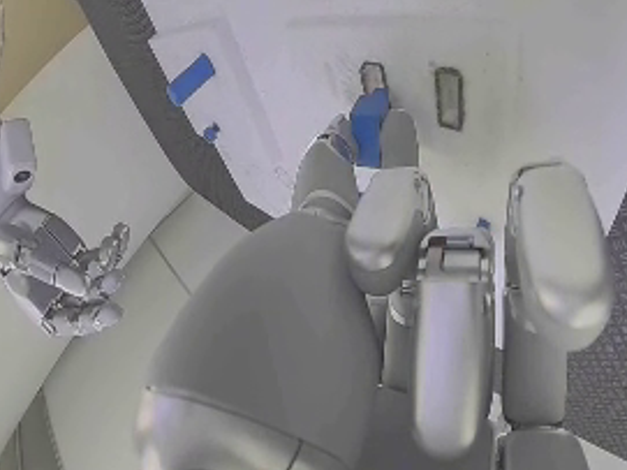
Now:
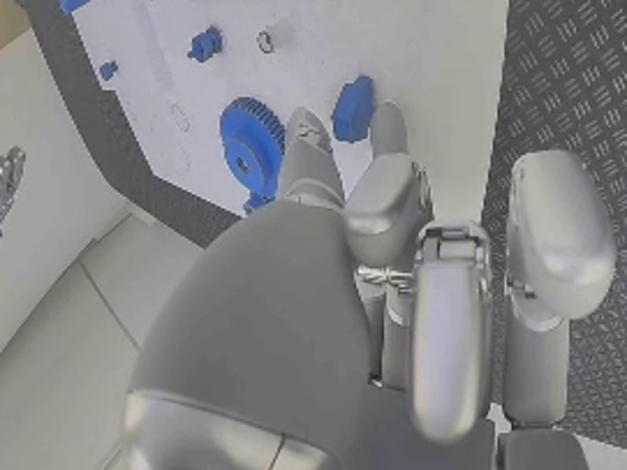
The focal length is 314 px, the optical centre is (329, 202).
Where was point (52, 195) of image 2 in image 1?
[121, 181]
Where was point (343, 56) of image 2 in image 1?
[465, 206]
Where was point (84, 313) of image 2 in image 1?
[155, 288]
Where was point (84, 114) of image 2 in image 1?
[164, 130]
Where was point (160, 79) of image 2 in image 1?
[269, 150]
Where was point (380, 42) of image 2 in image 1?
[498, 208]
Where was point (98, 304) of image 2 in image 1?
[169, 279]
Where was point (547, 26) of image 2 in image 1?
out of view
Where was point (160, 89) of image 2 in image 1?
[267, 154]
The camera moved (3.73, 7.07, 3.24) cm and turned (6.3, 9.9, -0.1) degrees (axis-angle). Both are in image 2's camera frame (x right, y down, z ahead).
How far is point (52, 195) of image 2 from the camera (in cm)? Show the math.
Same point in image 1: (121, 181)
Lens distortion: too large to triangulate
Depth ~ 102.4 cm
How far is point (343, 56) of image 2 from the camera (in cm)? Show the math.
Same point in image 1: (465, 206)
Lens distortion: too large to triangulate
Depth ~ 13.2 cm
